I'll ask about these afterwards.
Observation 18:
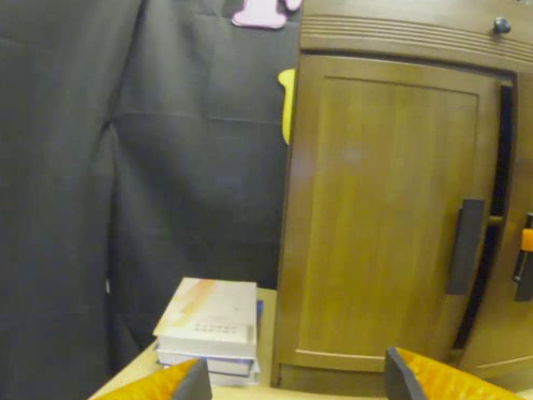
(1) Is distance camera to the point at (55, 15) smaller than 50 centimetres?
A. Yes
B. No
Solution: B
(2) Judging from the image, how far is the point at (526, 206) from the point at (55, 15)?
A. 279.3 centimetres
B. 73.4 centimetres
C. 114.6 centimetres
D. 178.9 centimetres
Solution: C
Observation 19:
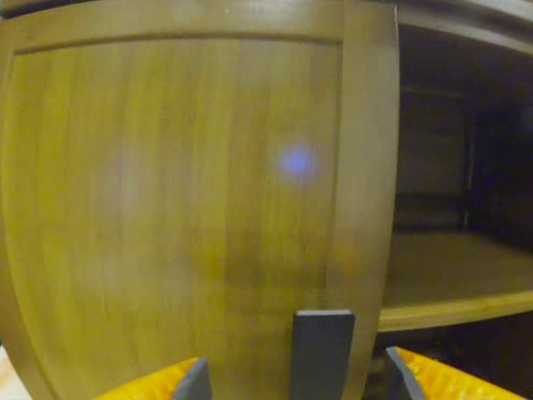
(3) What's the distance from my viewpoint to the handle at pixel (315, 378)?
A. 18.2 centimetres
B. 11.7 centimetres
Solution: A
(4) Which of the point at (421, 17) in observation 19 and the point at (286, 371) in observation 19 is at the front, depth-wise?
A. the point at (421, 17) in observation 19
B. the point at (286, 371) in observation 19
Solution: A
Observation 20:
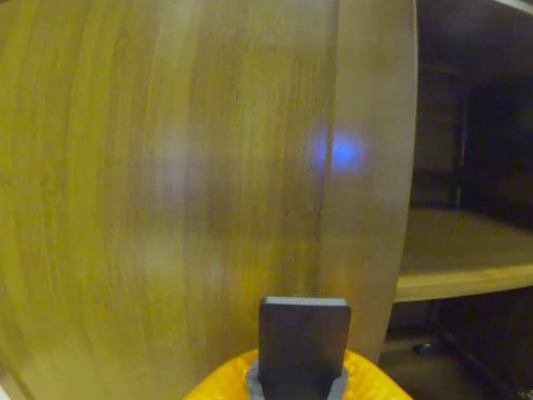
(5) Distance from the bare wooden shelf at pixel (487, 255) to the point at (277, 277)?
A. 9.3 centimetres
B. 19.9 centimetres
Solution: B
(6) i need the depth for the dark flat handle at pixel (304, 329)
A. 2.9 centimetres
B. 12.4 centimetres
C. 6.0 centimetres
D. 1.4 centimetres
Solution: B
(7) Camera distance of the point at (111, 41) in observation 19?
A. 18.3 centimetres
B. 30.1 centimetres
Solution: A
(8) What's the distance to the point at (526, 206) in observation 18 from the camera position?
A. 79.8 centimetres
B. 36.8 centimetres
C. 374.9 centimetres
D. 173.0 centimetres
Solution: B
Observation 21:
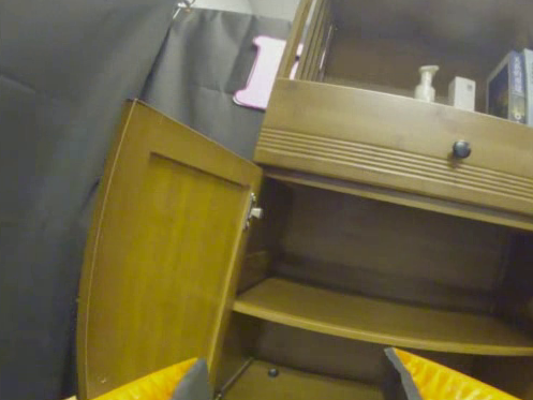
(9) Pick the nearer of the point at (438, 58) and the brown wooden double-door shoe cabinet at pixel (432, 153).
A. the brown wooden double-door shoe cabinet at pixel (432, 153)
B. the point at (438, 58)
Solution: A
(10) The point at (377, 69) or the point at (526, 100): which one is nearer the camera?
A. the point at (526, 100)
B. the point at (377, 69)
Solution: A
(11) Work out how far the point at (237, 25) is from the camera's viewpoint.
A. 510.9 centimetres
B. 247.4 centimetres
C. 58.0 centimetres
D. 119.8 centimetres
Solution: D
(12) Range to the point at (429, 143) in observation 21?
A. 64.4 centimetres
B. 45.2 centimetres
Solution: B
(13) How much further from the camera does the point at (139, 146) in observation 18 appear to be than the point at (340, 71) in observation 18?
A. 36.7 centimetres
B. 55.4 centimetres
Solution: B
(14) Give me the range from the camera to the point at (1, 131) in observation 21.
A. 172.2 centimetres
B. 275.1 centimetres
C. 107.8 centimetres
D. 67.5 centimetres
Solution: D
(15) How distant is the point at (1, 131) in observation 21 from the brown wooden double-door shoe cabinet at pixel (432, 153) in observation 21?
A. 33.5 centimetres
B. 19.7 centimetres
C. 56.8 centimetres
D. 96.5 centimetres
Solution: D
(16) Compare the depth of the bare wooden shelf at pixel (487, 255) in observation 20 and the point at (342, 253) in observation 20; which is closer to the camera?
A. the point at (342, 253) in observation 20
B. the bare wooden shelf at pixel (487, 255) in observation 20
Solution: A
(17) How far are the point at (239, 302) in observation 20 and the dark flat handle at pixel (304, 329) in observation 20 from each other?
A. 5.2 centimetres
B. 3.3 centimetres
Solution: A
